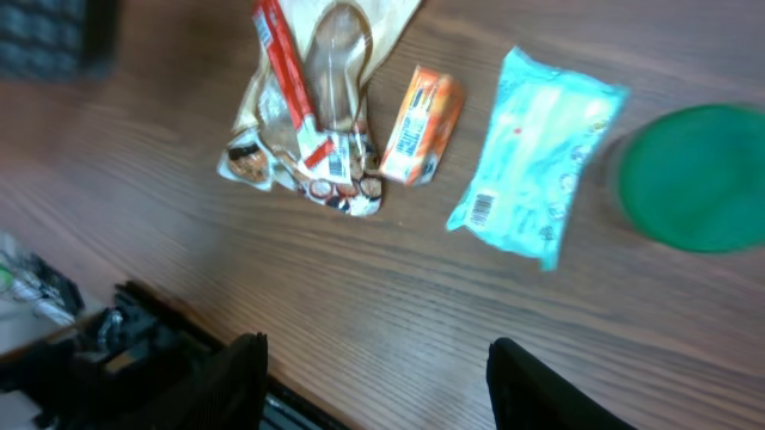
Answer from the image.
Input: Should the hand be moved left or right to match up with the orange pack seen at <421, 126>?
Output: right
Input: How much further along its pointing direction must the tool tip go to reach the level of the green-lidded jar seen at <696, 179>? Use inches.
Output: 3.5 inches
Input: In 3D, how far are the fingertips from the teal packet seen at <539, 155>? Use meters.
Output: 0.198 meters
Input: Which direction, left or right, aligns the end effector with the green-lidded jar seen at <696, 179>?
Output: right
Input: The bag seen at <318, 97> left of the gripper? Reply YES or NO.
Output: YES
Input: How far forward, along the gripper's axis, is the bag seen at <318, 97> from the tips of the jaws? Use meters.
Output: 0.249 meters
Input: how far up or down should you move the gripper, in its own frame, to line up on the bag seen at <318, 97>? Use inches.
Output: up by 1.1 inches
